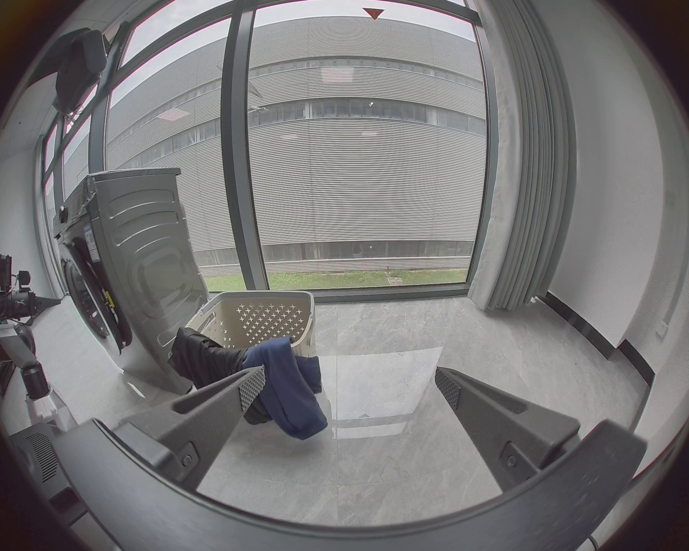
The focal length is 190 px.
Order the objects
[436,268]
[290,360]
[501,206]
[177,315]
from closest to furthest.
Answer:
[290,360], [177,315], [501,206], [436,268]

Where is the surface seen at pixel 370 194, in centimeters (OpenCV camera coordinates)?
(14.4, -43.9, 98.1)

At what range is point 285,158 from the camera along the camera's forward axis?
2.875 feet

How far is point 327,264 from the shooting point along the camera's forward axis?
115.2 cm

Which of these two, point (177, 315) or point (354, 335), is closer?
point (177, 315)

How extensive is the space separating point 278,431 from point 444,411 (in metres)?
0.563

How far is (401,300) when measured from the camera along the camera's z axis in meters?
1.166

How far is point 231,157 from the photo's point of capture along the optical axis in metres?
0.716

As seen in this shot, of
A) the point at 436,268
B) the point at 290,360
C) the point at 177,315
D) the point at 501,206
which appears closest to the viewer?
the point at 290,360

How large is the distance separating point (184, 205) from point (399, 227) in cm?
134.7

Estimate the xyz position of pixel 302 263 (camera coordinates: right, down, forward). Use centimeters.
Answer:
(-25.7, -6.6, 114.3)

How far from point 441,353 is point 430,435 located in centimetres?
38.4

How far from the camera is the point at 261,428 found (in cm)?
47.8

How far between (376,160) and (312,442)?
124.5 cm

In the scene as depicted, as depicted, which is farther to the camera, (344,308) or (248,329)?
(344,308)

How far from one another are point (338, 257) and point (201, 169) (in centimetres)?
98.6

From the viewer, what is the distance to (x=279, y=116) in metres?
0.770

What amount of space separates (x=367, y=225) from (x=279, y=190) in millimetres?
533

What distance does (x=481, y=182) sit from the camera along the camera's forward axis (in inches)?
37.15

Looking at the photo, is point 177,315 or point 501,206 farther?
point 501,206

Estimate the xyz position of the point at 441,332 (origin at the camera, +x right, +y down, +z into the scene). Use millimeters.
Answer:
(503, 298, 879)

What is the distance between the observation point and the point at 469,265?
1188 millimetres

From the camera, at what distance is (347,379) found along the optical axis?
66.9 cm
